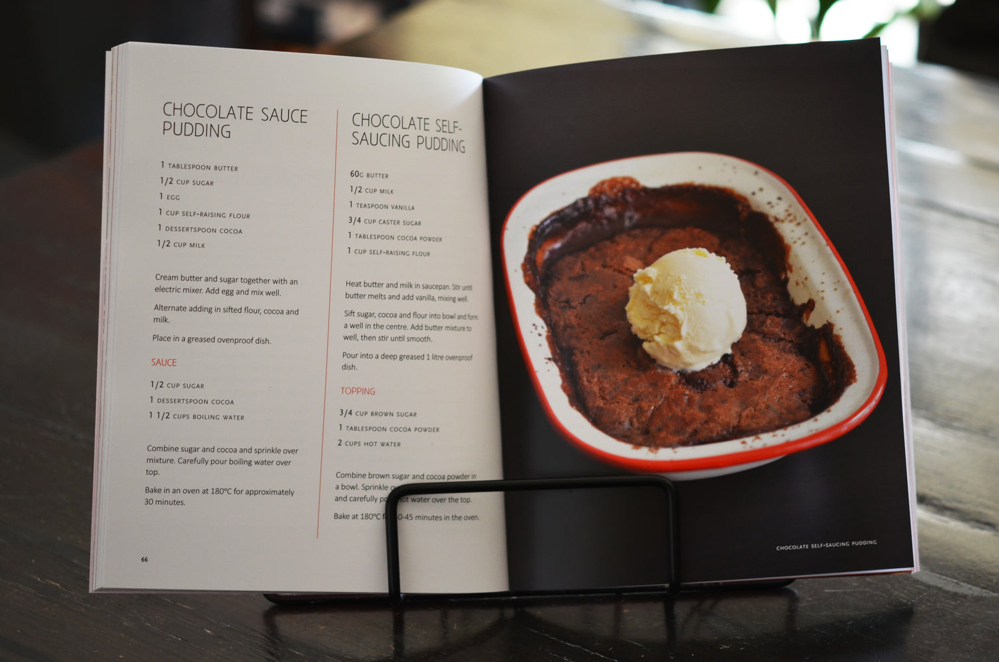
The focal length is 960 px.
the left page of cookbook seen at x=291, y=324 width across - 15.1cm
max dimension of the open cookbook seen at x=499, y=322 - 31.4cm
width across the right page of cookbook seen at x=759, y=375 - 16.2cm
